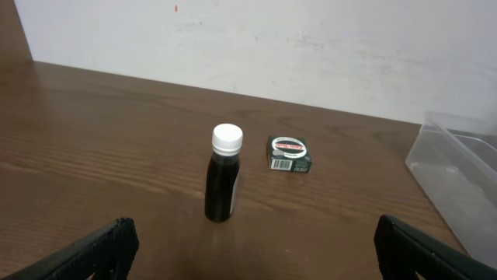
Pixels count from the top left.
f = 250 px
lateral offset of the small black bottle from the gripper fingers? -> 2.7 centimetres left
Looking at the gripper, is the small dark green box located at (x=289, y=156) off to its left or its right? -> Right
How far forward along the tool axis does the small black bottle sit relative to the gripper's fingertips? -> About 14.7 centimetres
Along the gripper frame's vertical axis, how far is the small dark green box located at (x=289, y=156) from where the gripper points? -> 11.6 centimetres down
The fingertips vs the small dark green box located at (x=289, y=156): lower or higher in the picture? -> Lower
